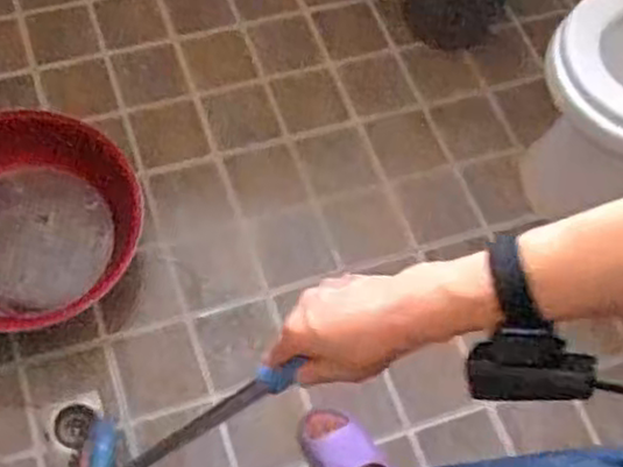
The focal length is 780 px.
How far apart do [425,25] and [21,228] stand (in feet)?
2.961

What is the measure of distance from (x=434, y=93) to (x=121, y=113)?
1.953 feet

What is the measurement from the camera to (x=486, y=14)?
1.594m

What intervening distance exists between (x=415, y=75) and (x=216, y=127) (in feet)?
1.280

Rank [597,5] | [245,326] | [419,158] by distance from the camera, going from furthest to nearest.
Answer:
[419,158]
[245,326]
[597,5]

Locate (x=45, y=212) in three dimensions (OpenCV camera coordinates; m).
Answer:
(-0.453, -0.035, 1.281)

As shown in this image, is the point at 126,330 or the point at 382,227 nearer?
the point at 126,330

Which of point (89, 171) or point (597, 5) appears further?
point (89, 171)

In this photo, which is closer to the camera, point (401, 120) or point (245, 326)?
point (245, 326)

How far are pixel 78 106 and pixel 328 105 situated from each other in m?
0.485

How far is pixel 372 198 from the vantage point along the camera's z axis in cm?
138.4

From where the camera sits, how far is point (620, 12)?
1174 mm

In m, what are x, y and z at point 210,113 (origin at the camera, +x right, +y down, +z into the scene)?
(-0.197, -0.232, 1.485)

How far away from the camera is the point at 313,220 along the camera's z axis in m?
1.381

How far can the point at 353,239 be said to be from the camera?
139.5cm

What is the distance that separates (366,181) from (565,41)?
0.418 metres

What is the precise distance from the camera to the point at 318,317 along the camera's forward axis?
511mm

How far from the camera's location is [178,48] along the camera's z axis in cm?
151.1

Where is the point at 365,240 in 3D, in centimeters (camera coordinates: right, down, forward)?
(9.2, 1.2, 139.6)

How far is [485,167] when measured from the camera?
1401 millimetres

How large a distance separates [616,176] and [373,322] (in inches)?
41.35

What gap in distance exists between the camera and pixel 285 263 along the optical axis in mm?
1360

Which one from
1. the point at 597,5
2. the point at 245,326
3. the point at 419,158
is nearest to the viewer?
the point at 597,5
